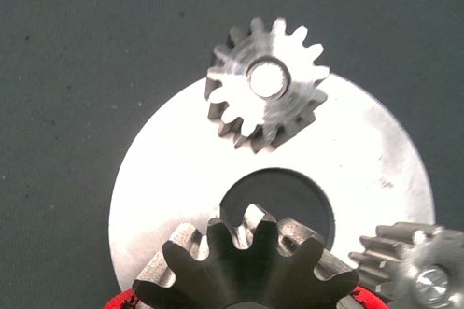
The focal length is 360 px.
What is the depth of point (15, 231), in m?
0.149
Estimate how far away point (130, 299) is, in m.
0.083
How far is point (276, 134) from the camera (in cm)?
13.4
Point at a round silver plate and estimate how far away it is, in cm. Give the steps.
Location: (178, 170)
Edge pixels: (114, 190), (418, 156)
Apparent size = √((418 - 114)² + (190 - 156)²) = 306 px
Physical size ≈ 12.9 cm
Depth = focal length × physical size / apparent size = 360 × 12.9 / 306 = 15.2 cm
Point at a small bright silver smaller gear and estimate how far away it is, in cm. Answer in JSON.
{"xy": [419, 266], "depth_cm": 12.7}
